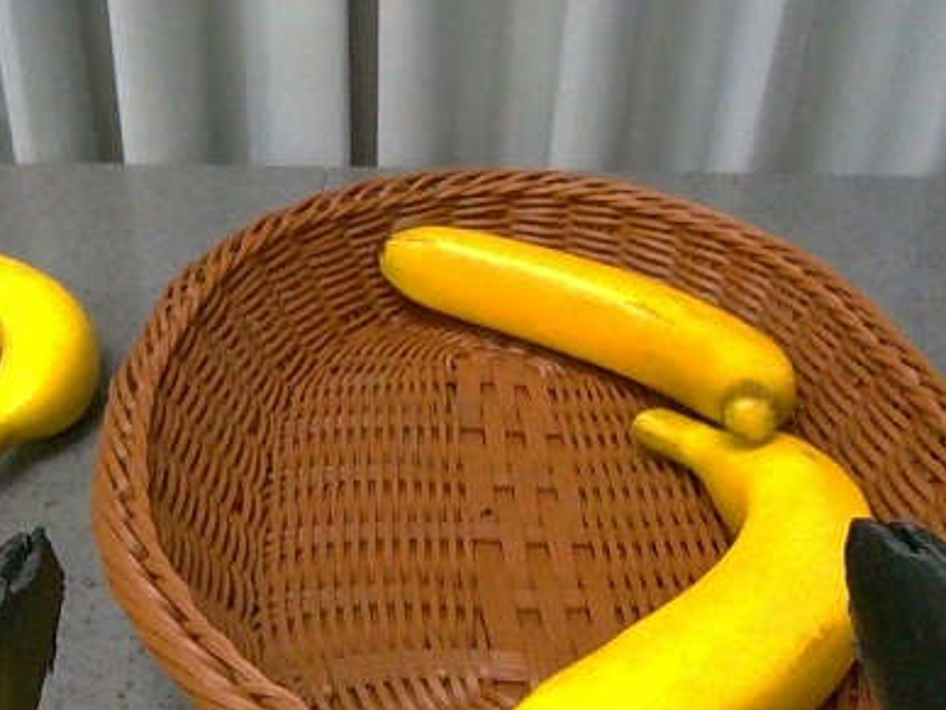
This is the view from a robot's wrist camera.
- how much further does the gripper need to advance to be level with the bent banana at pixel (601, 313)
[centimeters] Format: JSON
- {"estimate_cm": 25.7}
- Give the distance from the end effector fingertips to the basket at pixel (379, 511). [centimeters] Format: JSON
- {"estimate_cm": 22.8}
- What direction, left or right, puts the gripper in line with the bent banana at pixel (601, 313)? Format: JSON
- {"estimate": "right"}
